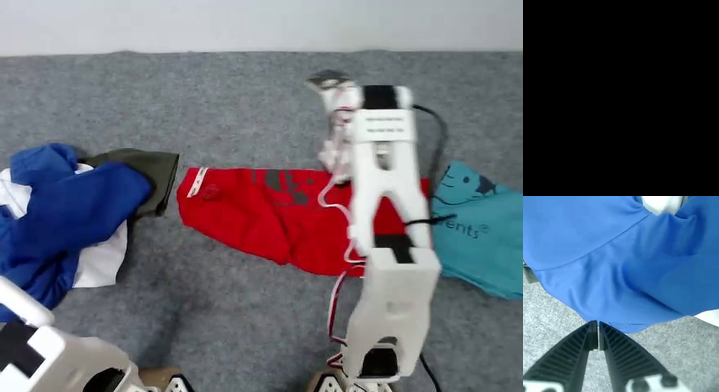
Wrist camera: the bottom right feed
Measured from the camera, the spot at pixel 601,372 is 24.6 centimetres away.
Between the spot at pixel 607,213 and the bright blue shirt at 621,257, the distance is 3.7 centimetres.
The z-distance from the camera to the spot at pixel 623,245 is 15.5 centimetres.
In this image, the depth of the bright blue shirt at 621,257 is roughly 16.0 centimetres.
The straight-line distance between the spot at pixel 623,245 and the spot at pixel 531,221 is 7.4 centimetres.
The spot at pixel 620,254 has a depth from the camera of 15.9 centimetres.
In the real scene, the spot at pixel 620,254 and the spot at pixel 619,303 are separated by 4.2 centimetres, point to point.
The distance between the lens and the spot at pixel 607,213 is 14.6 centimetres.
